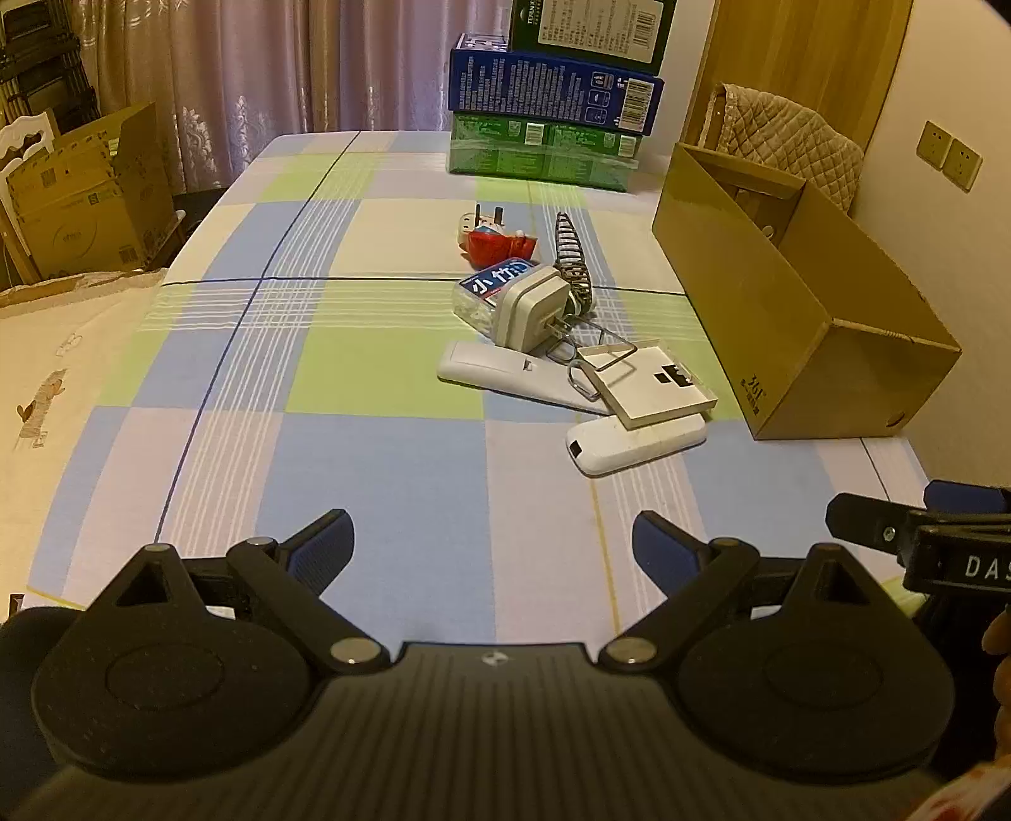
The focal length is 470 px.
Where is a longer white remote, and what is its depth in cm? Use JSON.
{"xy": [468, 363], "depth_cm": 35.4}
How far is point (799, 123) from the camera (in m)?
0.662
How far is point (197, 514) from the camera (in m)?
0.262
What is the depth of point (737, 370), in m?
0.375
